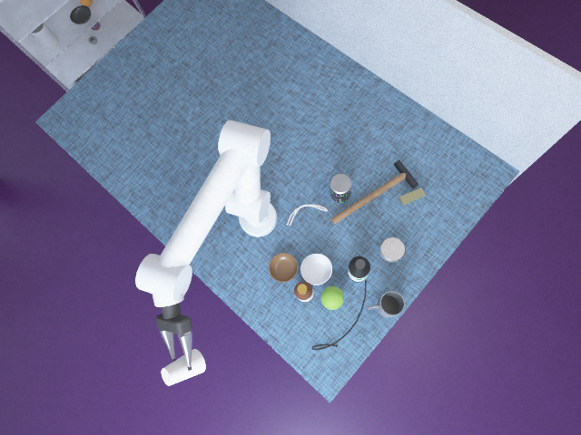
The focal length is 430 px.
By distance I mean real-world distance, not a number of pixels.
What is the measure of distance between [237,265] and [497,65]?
100.9 centimetres

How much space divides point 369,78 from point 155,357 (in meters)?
1.674

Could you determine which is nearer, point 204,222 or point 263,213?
point 204,222

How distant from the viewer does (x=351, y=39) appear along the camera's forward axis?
158.0 cm

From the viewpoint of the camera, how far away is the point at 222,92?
1.703 metres

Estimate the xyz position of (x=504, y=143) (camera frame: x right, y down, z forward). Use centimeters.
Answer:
(71.2, -24.7, 143.1)

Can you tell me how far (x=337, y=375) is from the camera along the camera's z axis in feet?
4.496

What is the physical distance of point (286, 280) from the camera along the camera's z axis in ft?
4.770

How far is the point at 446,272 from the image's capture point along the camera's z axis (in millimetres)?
2140

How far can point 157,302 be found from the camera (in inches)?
44.75

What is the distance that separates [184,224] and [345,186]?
560 mm

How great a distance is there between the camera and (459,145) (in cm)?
153.8

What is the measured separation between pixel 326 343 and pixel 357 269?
0.916 ft

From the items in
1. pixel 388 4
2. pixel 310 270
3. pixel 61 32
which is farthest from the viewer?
pixel 61 32

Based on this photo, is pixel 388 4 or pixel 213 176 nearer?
pixel 213 176

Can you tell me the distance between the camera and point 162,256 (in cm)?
113.7

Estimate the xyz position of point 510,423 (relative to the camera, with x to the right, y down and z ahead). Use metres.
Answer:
(0.989, 0.928, 1.929)

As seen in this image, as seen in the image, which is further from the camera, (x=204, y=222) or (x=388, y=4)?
(x=388, y=4)

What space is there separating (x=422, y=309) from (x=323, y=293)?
0.918 meters

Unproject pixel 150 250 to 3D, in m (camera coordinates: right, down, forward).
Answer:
(-0.764, 0.180, 2.338)

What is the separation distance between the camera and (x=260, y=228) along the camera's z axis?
1.495 m

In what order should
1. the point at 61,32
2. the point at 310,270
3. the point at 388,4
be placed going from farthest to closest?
the point at 61,32
the point at 310,270
the point at 388,4

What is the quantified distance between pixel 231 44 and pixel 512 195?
1.571 m
